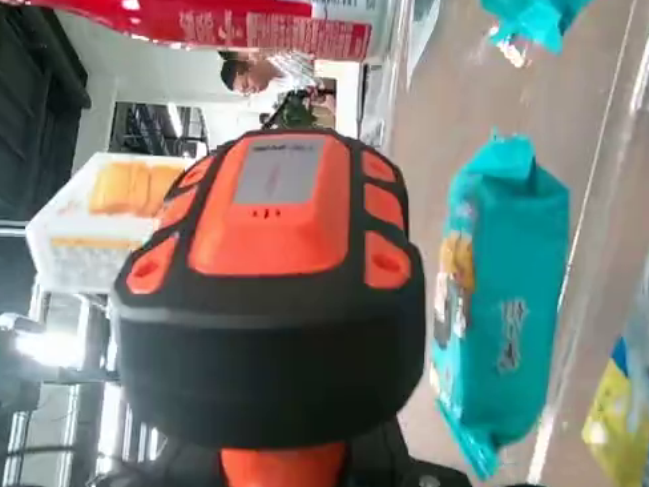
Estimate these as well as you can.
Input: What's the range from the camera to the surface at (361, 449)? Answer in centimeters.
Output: 11.4
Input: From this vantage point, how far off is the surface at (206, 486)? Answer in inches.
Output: 4.3
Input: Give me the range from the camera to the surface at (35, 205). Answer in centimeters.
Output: 521.7
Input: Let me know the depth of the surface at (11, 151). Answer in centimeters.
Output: 470.5
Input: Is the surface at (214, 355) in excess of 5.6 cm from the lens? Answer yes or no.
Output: Yes.
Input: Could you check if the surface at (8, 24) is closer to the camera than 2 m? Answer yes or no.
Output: No.
